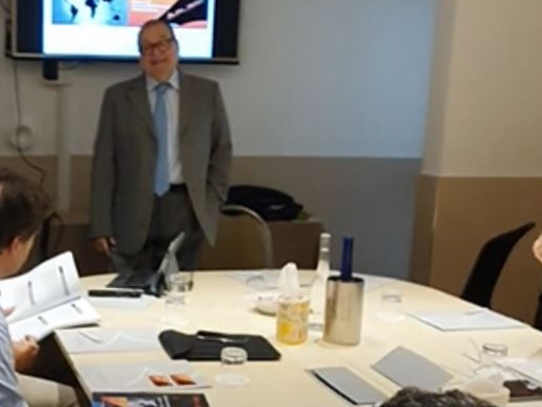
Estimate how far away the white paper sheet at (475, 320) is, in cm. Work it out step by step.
Opposite edges: (413, 314), (524, 325)
Physical size across the line of sight ≈ 33.0 cm
Apparent size = √((524 − 413)² + (325 − 314)²) = 112 px
Focal length ≈ 960 px
Distance = focal length × physical size ÷ apparent size = 960 × 33.0 ÷ 112 = 282.9 cm
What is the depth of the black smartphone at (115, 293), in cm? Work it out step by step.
Opposite edges: (87, 291), (143, 293)
Physical size across the line of sight ≈ 18.0 cm
Apparent size = √((143 − 87)² + (293 − 291)²) = 56 px
Distance = focal length × physical size ÷ apparent size = 960 × 18.0 ÷ 56 = 308.6 cm
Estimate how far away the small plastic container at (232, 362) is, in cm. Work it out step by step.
Opposite edges: (230, 346), (230, 385)
Physical size across the line of sight ≈ 9.6 cm
Apparent size = 385 − 346 = 39 px
Distance = focal length × physical size ÷ apparent size = 960 × 9.6 ÷ 39 = 236.3 cm
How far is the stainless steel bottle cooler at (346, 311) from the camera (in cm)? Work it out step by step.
Opposite edges: (344, 279), (340, 346)
Physical size across the line of sight ≈ 17.7 cm
Apparent size = √((344 − 340)² + (346 − 279)²) = 67 px
Distance = focal length × physical size ÷ apparent size = 960 × 17.7 ÷ 67 = 253.6 cm
